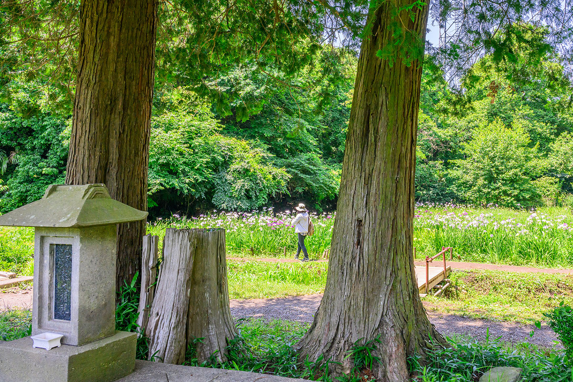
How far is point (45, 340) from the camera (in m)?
2.531
